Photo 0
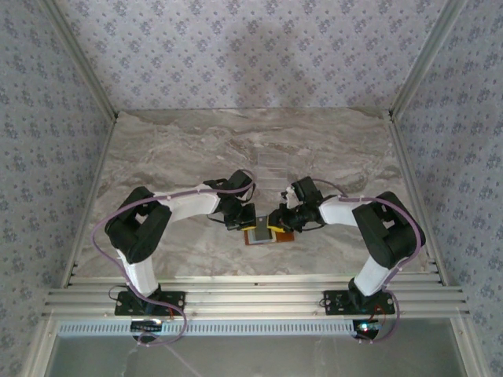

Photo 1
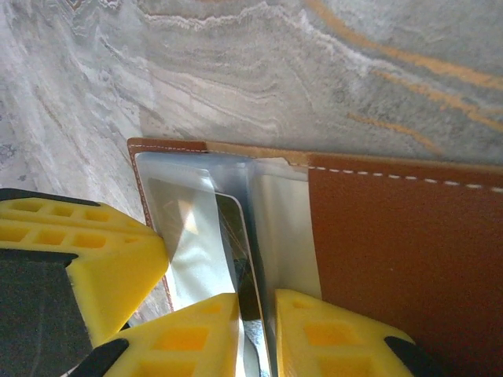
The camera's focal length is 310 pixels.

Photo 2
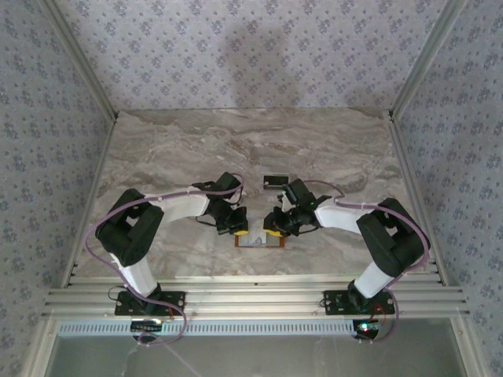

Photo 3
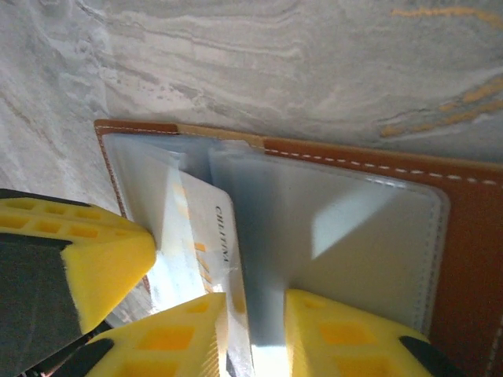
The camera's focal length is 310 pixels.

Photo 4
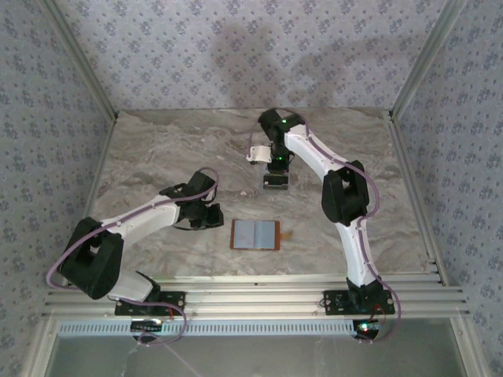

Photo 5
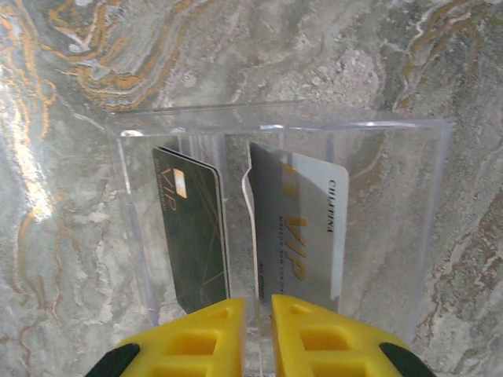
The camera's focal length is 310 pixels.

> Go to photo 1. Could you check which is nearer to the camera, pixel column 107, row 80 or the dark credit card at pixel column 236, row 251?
Of pixel column 107, row 80 and the dark credit card at pixel column 236, row 251, the one in front from the camera's view is the dark credit card at pixel column 236, row 251.
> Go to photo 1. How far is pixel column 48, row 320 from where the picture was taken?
Looking through the camera, pixel column 48, row 320 is about 3.7 in away.
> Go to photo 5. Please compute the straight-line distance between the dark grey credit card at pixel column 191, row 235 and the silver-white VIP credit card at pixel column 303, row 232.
The silver-white VIP credit card at pixel column 303, row 232 lies at a distance from the dark grey credit card at pixel column 191, row 235 of about 1.9 in.
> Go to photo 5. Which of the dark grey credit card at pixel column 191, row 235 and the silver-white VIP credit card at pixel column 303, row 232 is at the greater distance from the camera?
From the camera's viewpoint, the farther of the dark grey credit card at pixel column 191, row 235 and the silver-white VIP credit card at pixel column 303, row 232 is the dark grey credit card.
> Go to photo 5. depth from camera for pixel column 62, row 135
Pixel column 62, row 135 appears at a camera distance of 5.4 in.
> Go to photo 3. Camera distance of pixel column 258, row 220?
The camera is separated from pixel column 258, row 220 by 3.5 in.
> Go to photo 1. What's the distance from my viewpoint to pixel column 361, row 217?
The image puts pixel column 361, row 217 at a depth of 2.5 in.
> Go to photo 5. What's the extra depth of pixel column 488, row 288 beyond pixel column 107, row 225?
Behind pixel column 107, row 225, at a greater camera distance, sits pixel column 488, row 288, by 1.7 in.
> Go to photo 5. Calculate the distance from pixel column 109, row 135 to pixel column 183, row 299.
Pixel column 183, row 299 lies at a distance from pixel column 109, row 135 of about 3.4 in.
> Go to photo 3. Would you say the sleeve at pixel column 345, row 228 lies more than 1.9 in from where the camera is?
yes
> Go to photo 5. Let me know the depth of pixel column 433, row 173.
Looking through the camera, pixel column 433, row 173 is about 6.5 in away.
